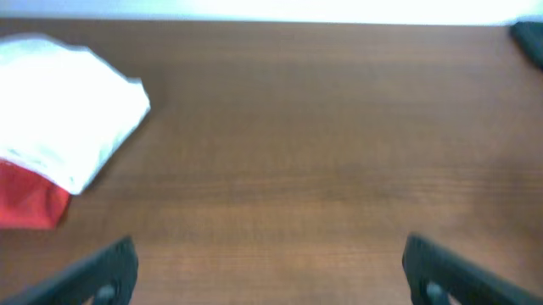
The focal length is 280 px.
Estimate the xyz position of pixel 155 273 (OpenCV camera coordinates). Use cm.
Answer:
(-11.2, 11.6, 26.4)

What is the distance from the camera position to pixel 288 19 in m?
0.57

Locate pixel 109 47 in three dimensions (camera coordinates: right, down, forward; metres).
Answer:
(-0.291, -0.188, 0.488)

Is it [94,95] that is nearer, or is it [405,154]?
[94,95]

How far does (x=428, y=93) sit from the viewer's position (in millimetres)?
447

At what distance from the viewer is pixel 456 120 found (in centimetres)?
41.1

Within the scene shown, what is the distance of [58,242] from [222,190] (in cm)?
17.3

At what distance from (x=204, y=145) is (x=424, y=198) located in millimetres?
281

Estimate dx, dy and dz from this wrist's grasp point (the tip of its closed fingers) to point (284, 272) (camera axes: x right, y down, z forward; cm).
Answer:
(1.3, 8.3, 17.4)

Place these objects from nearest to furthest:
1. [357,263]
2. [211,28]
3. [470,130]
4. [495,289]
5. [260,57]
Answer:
[495,289] → [357,263] → [470,130] → [260,57] → [211,28]

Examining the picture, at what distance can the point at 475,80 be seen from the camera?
47.4 cm

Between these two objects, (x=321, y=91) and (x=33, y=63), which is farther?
(x=321, y=91)

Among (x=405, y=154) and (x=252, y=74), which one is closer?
(x=405, y=154)

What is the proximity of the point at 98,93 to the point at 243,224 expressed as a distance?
9.17 inches

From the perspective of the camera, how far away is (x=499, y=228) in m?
0.31

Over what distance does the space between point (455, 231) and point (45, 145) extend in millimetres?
450

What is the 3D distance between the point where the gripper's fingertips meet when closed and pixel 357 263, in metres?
0.22

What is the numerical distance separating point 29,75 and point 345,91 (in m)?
0.41

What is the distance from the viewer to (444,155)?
36.8cm

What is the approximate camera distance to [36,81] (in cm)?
30.1

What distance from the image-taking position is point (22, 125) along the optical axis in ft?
0.92

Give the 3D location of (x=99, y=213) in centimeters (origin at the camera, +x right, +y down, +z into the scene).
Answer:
(-18.8, 6.6, 29.8)

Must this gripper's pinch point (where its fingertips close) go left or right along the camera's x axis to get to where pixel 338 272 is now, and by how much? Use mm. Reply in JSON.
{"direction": "right", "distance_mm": 67}

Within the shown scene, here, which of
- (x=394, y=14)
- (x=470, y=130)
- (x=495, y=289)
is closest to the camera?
(x=495, y=289)

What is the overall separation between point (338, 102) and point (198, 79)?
0.23 m

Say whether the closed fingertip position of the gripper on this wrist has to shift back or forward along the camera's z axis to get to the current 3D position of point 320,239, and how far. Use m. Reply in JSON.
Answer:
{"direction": "forward", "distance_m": 0.196}

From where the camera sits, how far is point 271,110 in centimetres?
40.7
